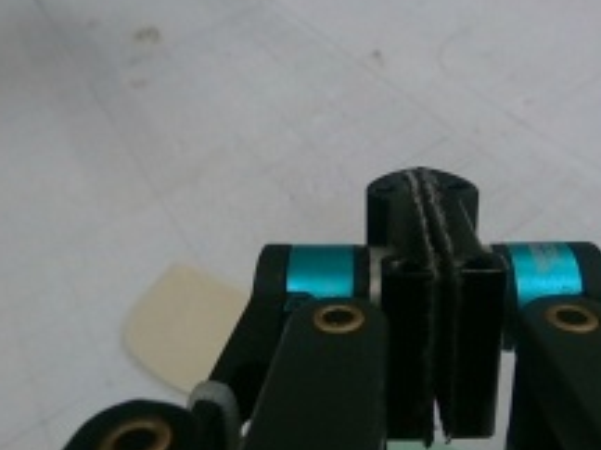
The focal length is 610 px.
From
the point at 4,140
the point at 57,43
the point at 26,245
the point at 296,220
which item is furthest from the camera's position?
the point at 57,43

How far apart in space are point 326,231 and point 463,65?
0.409 ft

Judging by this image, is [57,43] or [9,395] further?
[57,43]

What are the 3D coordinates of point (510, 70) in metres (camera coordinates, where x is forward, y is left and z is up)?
(0.289, -0.104, 0.077)

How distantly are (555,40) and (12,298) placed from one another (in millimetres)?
282

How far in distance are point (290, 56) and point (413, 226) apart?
28.0cm

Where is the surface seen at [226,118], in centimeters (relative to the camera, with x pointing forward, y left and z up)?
(31.3, 3.7, 5.5)

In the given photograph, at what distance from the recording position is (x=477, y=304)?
0.229 ft

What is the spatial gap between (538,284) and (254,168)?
219mm

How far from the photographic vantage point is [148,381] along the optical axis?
218mm

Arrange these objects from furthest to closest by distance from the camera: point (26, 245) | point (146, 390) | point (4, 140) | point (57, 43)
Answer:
point (57, 43)
point (4, 140)
point (26, 245)
point (146, 390)

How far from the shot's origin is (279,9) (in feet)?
1.248

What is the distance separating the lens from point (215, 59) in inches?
14.01

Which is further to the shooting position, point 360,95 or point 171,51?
point 171,51

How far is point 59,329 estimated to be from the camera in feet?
0.798

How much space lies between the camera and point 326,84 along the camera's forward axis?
0.315 metres

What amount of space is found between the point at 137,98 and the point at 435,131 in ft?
0.561

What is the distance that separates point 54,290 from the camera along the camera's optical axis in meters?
0.258

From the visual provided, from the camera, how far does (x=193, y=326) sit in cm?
22.9

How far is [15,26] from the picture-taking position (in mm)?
447

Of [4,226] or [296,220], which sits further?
[4,226]

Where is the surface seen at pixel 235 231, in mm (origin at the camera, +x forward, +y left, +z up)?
(257, 27, -3)

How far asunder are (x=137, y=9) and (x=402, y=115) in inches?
9.24
